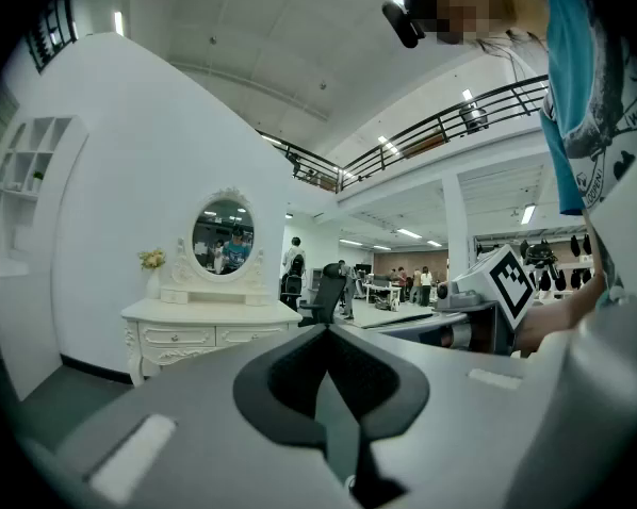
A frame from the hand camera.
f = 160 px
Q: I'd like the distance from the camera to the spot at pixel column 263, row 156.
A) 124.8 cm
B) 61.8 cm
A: A)
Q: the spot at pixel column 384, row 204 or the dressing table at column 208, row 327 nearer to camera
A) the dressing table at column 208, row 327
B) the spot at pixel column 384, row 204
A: A)
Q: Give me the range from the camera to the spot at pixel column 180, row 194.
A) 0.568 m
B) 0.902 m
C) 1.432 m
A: B)
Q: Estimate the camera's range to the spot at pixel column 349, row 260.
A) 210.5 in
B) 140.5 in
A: A)
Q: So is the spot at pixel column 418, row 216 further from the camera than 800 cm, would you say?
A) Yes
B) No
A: B)
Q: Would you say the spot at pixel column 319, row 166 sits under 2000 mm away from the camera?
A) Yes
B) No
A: B)
